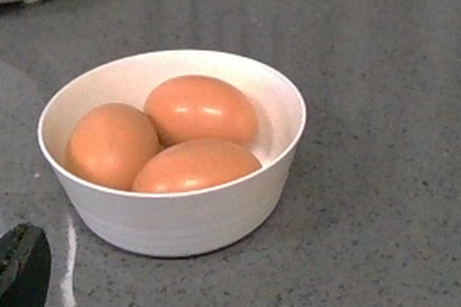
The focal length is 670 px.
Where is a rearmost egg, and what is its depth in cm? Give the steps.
Location: (201, 108)
Edges: (144, 110), (255, 110)
Size in pixels = 255 - 144 = 111 px
Physical size ~ 5.4 cm
Distance = focal length * physical size / size in pixels = 670 * 5.4 / 111 = 32.6 cm
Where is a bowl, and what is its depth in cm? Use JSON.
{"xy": [178, 226], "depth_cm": 26.7}
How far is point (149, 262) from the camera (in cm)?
28.6
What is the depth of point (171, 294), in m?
0.271
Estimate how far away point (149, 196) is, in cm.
25.1
